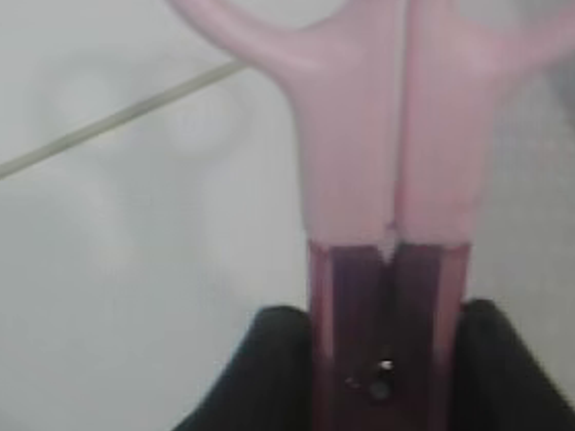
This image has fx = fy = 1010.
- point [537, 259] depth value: 10.4 in
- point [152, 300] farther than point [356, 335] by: 6.2 in
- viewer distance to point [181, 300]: 10.5 in
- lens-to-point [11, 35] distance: 12.1 in
